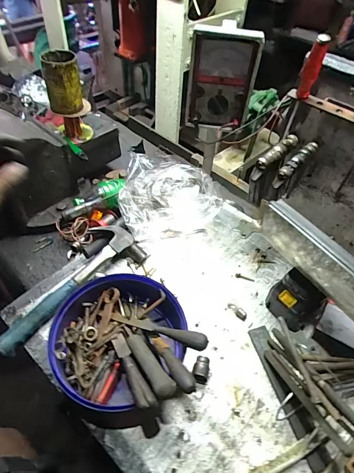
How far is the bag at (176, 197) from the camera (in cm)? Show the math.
Edges: (118, 200), (223, 200)
True size: about 26.0 cm
Size in the image = 223 - 118 = 105 px
Focal length: about 320 px
Depth = focal length * true size / size in the image = 320 * 26.0 / 105 = 79.2 cm
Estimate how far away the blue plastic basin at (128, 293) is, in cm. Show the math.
Edges: (47, 349), (186, 349)
True size: about 24.6 cm
Size in the image = 186 - 47 = 139 px
Depth = focal length * true size / size in the image = 320 * 24.6 / 139 = 56.6 cm
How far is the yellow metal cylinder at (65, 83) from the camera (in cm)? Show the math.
Edges: (56, 49), (69, 117)
True size: about 15.4 cm
Size in the image = sqrt((69 - 56)^2 + (117 - 49)^2) = 69 px
Depth = focal length * true size / size in the image = 320 * 15.4 / 69 = 71.4 cm
